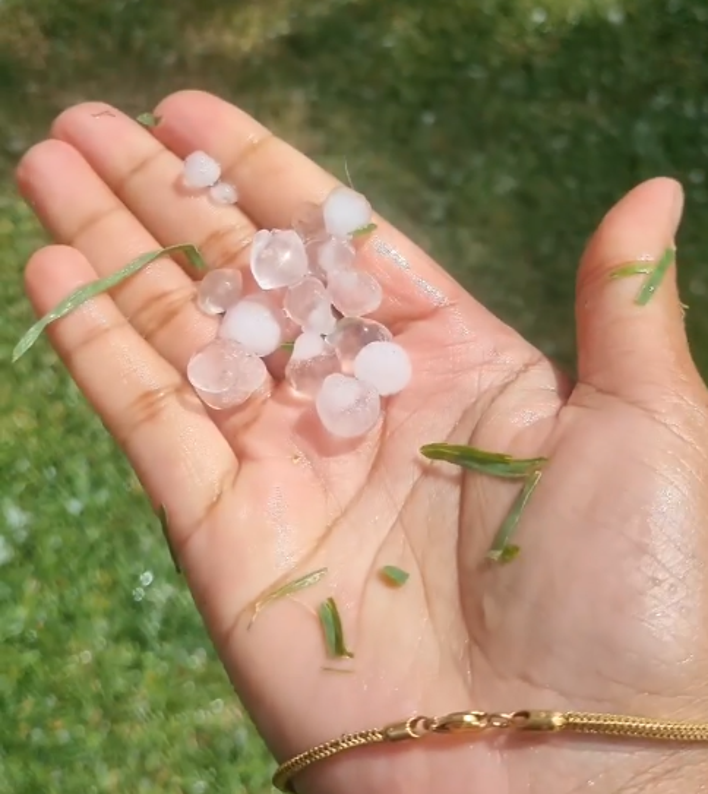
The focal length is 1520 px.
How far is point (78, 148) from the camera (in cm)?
38.0
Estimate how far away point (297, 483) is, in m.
0.323
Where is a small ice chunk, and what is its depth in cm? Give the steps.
Position in the image: (226, 375)
Opposite edges: (187, 372), (266, 377)
Apparent span = √((266 − 187)² + (377 − 372)²) = 79 px
Physical span ≈ 1.7 cm
Depth = focal length × physical span / apparent span = 1520 × 1.7 / 79 = 32.7 cm
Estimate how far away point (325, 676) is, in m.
0.302
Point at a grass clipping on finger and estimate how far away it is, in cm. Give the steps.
Position in the image: (103, 288)
Opposite edges: (12, 351), (190, 243)
Apparent span = √((190 − 12)² + (351 − 243)²) = 208 px
Physical span ≈ 4.8 cm
Depth = focal length × physical span / apparent span = 1520 × 4.8 / 208 = 35.1 cm
